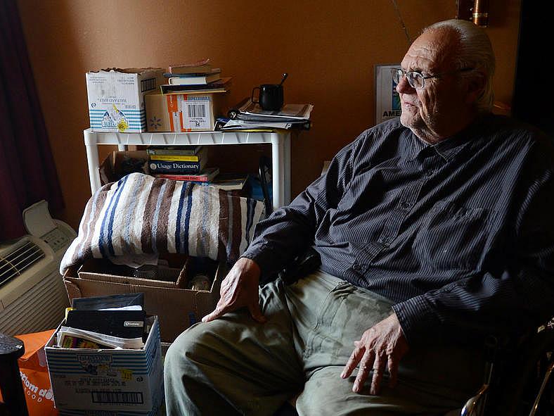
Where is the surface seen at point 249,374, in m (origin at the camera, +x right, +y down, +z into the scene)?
(-0.07, 0.40, 1.32)

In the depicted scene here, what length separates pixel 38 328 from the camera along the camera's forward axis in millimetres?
2191

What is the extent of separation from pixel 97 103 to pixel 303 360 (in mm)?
1211

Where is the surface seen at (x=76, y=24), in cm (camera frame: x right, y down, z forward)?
(-87, -79, 236)

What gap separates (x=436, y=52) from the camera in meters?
1.36

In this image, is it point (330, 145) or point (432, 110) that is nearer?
point (432, 110)

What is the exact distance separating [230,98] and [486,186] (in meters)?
1.34

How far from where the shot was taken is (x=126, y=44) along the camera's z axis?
237 centimetres

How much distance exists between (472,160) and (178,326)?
1.11 metres

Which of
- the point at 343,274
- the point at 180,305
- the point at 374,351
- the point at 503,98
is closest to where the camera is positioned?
the point at 374,351

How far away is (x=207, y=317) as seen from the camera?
142cm

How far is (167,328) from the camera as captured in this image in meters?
1.92

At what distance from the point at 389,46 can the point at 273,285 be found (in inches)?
48.3

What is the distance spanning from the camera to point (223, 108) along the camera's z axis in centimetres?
212

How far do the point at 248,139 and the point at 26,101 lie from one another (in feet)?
3.48

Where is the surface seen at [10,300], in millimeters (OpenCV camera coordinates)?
(-996, 344, 2017)

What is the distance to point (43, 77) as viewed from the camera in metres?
2.45

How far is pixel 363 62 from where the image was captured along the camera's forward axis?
7.56ft

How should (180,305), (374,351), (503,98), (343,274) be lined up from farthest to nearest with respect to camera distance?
(503,98) → (180,305) → (343,274) → (374,351)

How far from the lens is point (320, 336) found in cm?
135

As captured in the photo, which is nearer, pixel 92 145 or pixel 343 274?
pixel 343 274

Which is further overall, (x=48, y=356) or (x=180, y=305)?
(x=180, y=305)

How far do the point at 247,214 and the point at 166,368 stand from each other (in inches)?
29.4
